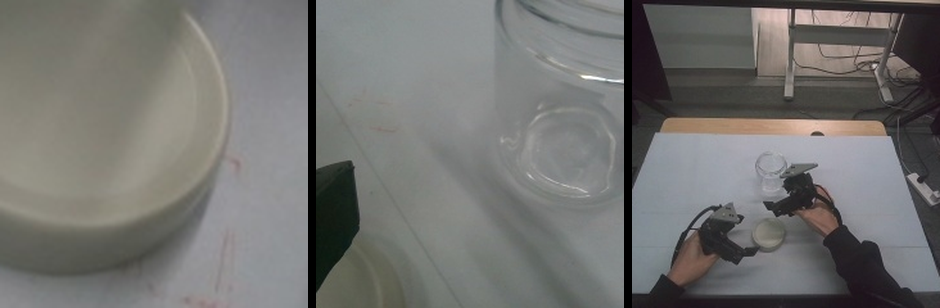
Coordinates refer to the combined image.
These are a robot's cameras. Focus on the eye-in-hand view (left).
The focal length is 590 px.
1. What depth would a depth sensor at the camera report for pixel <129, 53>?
Estimated at 151 mm.
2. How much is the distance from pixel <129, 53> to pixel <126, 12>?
Just about 13 mm.
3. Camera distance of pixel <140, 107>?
Estimated at 143 mm.
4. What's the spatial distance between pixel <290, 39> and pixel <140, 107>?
75 mm
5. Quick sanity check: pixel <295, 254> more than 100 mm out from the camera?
yes
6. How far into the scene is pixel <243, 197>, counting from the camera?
161 mm or so.
